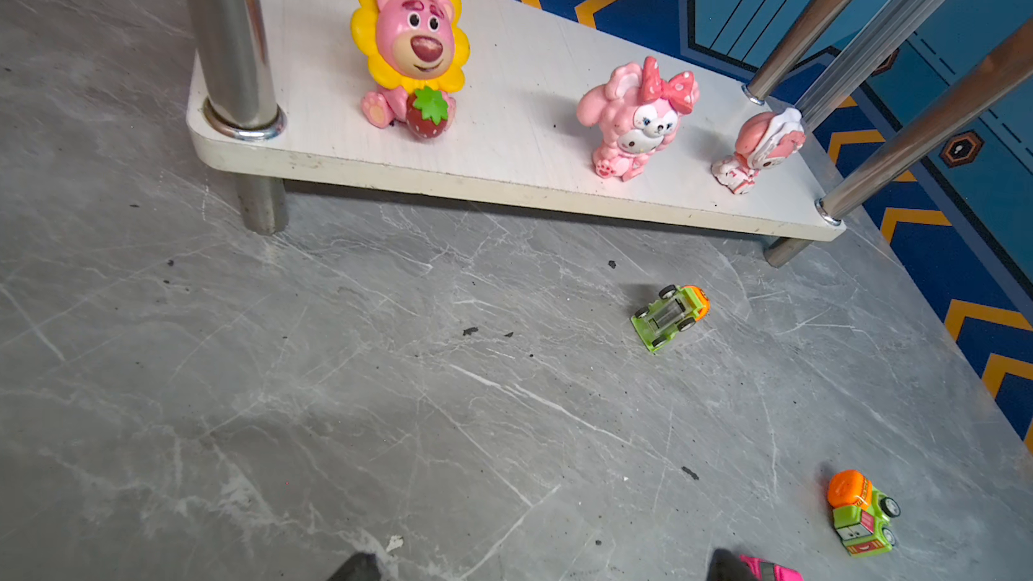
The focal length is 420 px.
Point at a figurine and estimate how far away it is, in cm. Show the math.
Position in the image: (633, 106)
Edge pixels: (604, 84), (667, 145)
Size in pixels = √((667 - 604)² + (145 - 84)²) = 88 px
Actual size ≈ 5.2 cm
Depth = focal length × actual size / size in pixels = 420 × 5.2 / 88 = 24.8 cm
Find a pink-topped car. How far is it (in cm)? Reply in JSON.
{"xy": [782, 578], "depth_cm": 23.7}
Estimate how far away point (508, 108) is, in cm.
27.1
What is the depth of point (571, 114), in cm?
29.8
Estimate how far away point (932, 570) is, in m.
0.331
